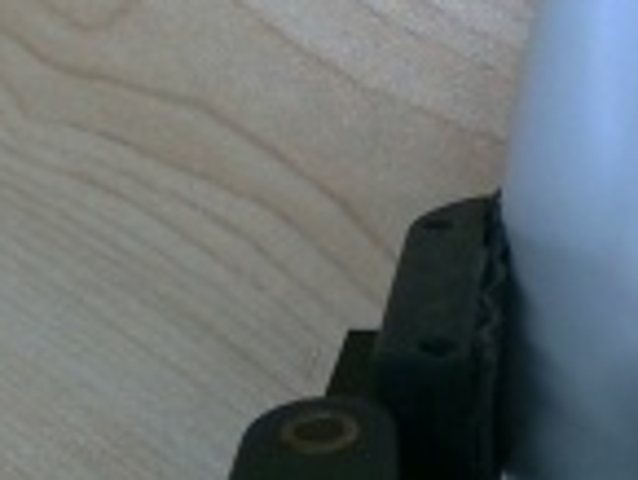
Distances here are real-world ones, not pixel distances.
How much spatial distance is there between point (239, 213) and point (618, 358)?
5.5 cm

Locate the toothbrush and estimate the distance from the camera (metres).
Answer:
[609,85], 0.081 metres

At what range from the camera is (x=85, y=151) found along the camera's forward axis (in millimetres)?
126

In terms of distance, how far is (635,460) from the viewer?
0.081 meters

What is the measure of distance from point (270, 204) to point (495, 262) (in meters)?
0.042

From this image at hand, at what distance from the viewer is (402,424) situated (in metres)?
0.074

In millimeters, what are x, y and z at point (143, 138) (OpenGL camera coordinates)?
(-21, 12, -124)

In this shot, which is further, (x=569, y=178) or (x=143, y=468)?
(x=143, y=468)

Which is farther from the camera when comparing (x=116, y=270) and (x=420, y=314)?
(x=116, y=270)

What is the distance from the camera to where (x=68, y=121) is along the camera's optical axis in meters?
0.127

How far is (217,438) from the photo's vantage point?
0.124 meters

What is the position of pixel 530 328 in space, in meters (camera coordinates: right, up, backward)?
(0.019, -0.008, -0.085)

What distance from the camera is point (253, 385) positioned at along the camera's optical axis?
122 mm

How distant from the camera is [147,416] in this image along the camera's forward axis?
12.6 centimetres

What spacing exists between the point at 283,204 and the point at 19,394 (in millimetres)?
41

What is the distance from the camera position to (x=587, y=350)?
0.082m

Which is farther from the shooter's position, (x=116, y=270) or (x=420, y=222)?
(x=116, y=270)
